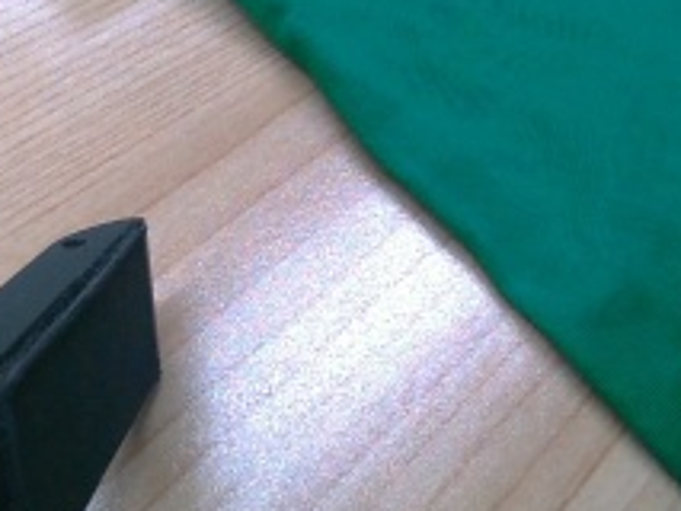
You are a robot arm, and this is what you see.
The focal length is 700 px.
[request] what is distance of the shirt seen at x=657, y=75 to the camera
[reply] 12.9 centimeters
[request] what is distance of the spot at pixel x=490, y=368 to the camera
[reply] 10.7 centimeters
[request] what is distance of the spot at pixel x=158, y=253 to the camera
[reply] 11.8 centimeters
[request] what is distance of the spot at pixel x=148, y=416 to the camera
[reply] 10.6 centimeters
